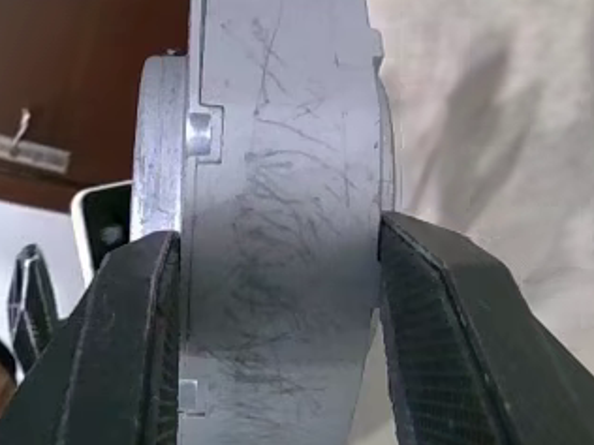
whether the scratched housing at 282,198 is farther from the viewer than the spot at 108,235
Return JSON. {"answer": false}
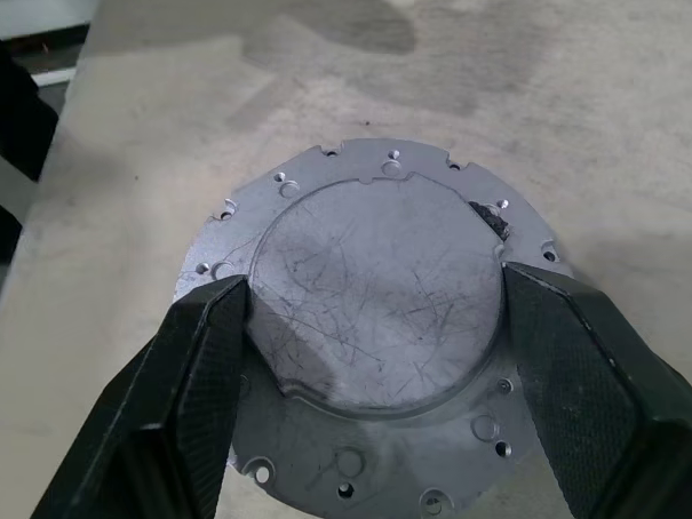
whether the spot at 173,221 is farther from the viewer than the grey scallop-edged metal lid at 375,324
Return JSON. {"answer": true}
